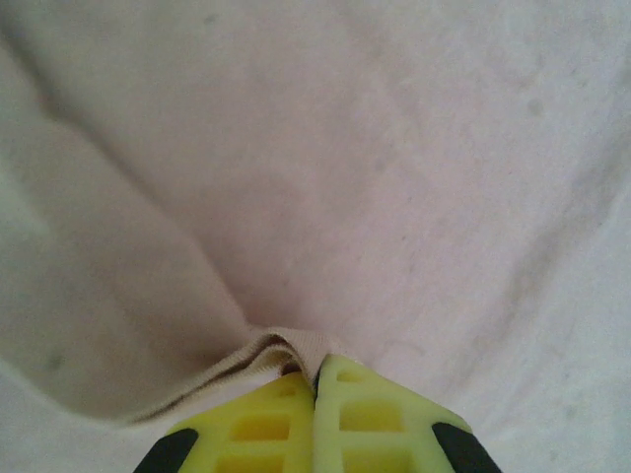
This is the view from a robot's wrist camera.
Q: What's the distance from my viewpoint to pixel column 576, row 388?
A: 226 millimetres
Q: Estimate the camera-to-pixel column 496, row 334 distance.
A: 181 millimetres
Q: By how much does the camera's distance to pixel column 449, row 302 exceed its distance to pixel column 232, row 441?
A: 101 millimetres
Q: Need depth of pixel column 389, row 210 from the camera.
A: 137 millimetres
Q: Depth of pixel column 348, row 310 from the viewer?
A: 142 millimetres
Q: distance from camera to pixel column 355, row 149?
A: 125 millimetres
